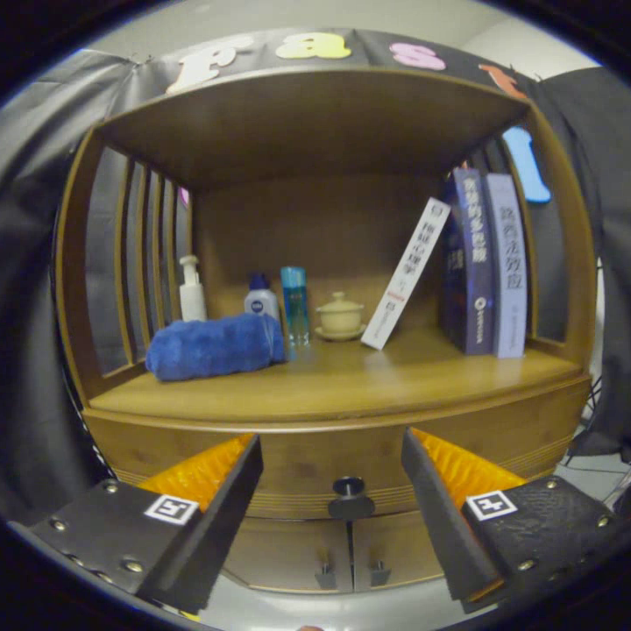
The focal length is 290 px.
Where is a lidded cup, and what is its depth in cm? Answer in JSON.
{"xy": [340, 315], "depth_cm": 45.6}
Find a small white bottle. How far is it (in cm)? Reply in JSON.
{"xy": [261, 298], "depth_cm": 49.6}
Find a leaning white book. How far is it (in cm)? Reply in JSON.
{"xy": [404, 274], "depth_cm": 38.3}
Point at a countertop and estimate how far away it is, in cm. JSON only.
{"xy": [347, 386], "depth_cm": 26.7}
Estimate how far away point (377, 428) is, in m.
0.203
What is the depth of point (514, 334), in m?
0.294
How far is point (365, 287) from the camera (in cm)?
55.8
